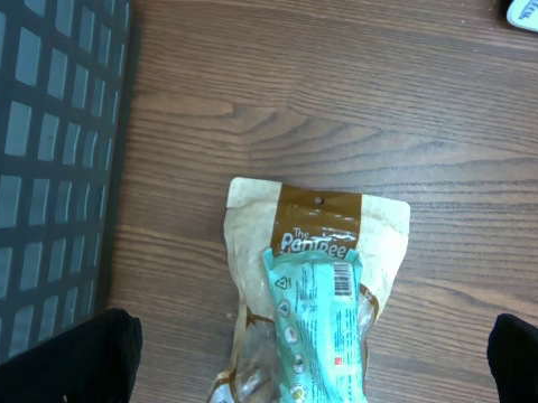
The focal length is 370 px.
> After going 30 cm forward, am I still short of the barcode seen at (343,268)?
no
> how much do we shift the wrist sideways to center the fingers on the snack pouch seen at (321,228)
Report lengths in cm.
1 cm to the right
> Left or right of the claw is the barcode seen at (343,268)?
right
> Give the straight-line distance between the teal packet seen at (313,278) and the tool tip. Report lengths in cm.
17 cm
